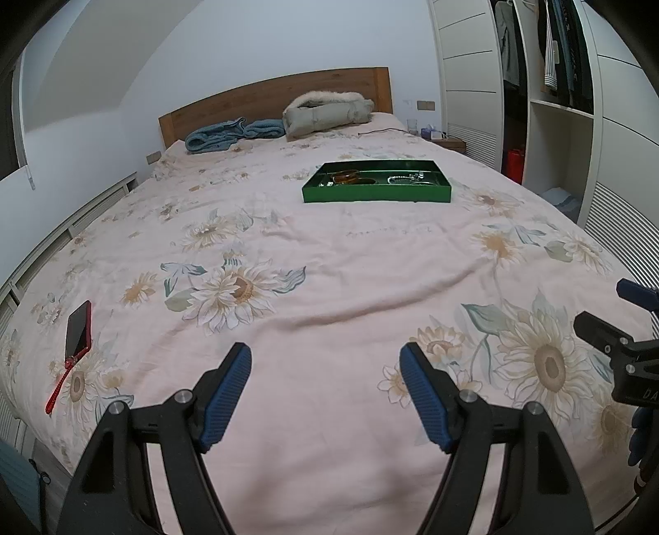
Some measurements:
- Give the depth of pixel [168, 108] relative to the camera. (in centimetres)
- roughly 143.8 cm
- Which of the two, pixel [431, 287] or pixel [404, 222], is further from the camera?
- pixel [404, 222]
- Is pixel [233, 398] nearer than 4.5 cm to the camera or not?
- no
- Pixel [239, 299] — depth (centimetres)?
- roughly 29.1 cm
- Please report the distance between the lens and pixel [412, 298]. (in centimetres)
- roughly 25.9 cm
